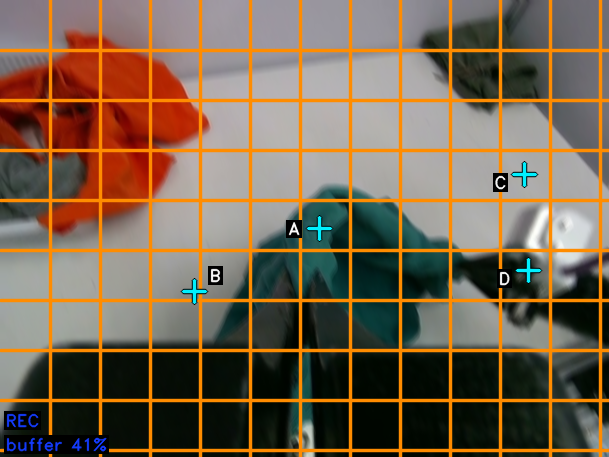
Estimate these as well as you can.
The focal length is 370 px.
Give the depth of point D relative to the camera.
318 millimeters

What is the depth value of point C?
734 millimeters

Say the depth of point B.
536 millimeters

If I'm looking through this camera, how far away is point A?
160 millimeters

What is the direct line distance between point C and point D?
503 millimeters

